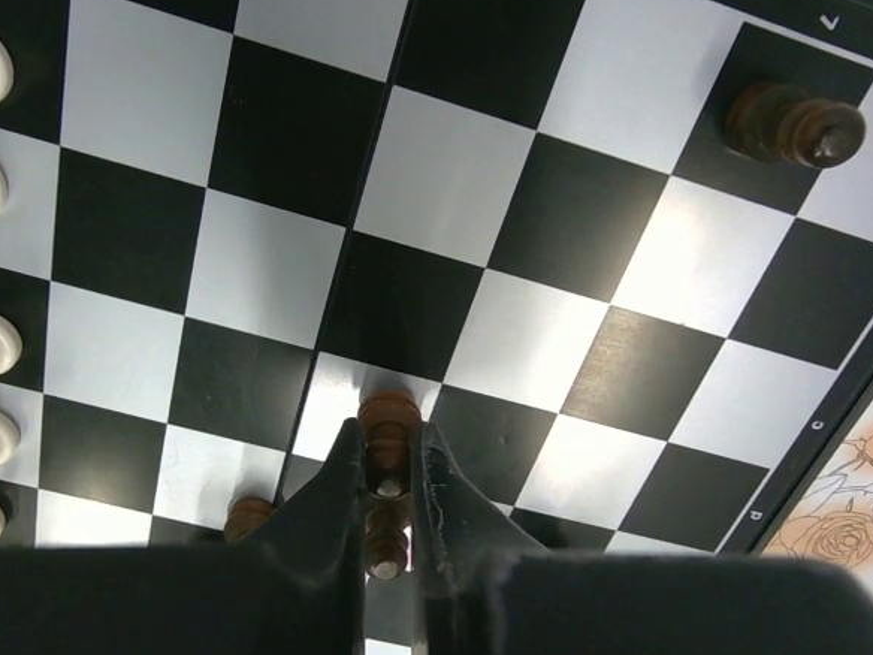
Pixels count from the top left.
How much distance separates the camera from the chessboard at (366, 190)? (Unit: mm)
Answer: Approx. 141 millimetres
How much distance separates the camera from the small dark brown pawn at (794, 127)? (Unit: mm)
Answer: Approx. 115 millimetres
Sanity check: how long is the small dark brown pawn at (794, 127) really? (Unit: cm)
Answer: Approx. 2.7 centimetres
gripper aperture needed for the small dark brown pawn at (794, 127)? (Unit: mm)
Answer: Approx. 14 millimetres
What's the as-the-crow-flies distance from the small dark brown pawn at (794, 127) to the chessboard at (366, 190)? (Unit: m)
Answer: Approx. 0.082 metres
